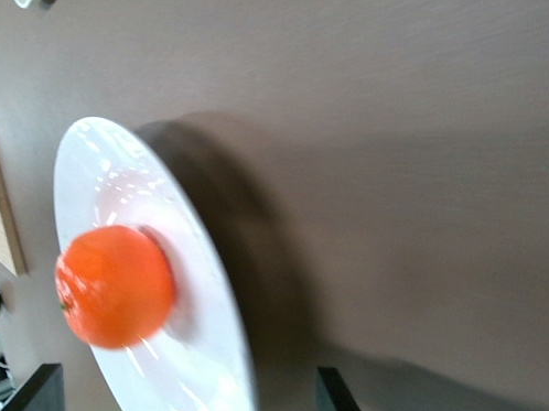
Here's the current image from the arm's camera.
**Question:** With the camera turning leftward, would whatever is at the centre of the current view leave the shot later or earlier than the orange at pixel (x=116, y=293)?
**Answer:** earlier

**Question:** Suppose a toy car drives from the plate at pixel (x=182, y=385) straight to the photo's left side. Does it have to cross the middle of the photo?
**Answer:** no

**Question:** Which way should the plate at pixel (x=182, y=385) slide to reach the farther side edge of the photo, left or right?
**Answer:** right

